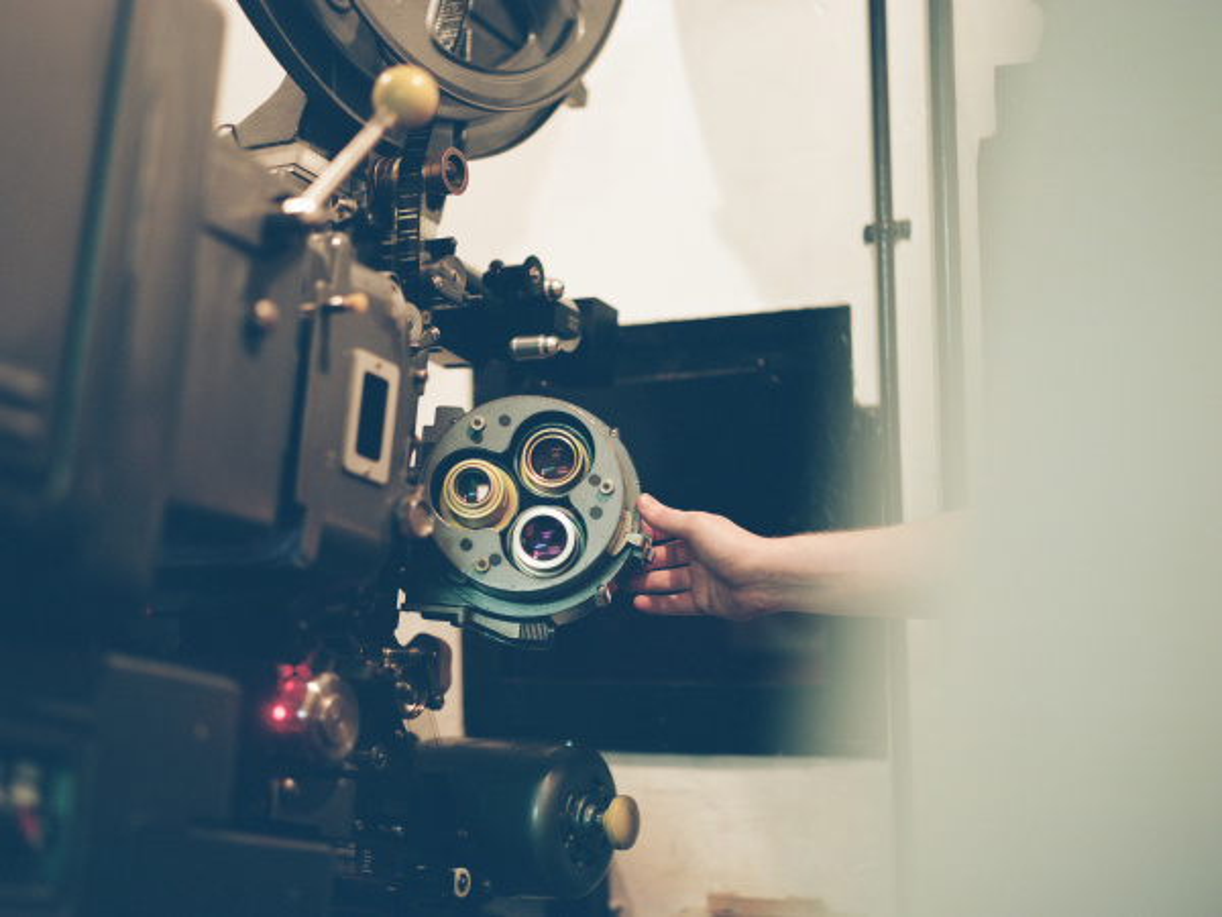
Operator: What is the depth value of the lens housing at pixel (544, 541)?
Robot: 51.8 in
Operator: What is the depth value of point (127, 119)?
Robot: 37.6 in
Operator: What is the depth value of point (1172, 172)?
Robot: 62.2 in
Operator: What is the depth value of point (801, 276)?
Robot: 72.0 in
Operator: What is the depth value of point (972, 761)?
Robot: 65.0 in
